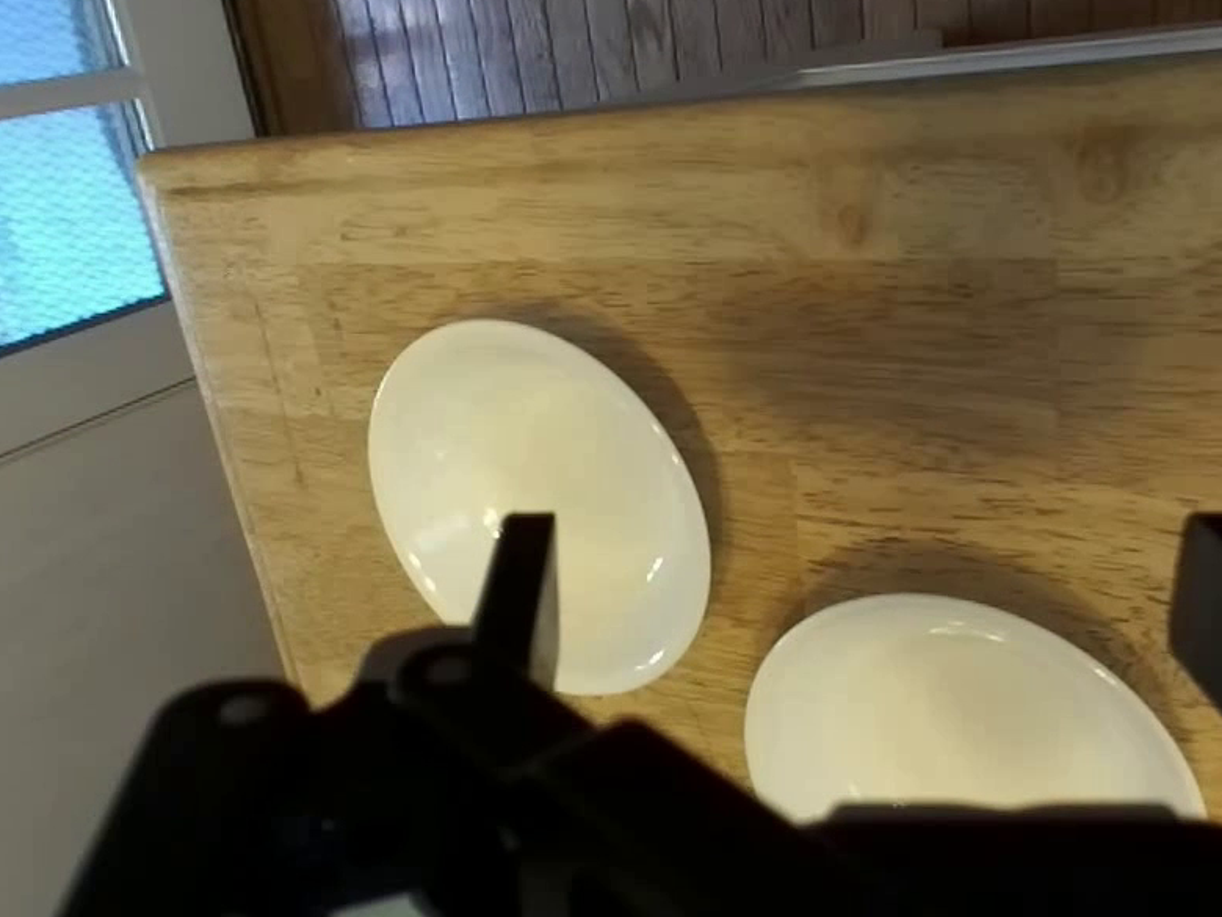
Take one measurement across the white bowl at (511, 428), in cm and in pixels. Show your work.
Actual size ≈ 13.3 cm
Edges: (374, 400), (705, 603)
Apparent size = √((705 - 374)² + (603 - 400)²) = 388 px
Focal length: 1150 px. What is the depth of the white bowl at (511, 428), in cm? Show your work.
Depth = focal length × actual size / apparent size = 1150 × 13.3 / 388 = 39.4 cm
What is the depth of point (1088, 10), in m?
1.111
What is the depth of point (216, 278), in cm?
46.1
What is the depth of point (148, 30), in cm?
153.8
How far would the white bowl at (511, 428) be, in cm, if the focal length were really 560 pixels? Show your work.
Depth = focal length × actual size / apparent size = 560 × 13.3 / 388 = 19.2 cm
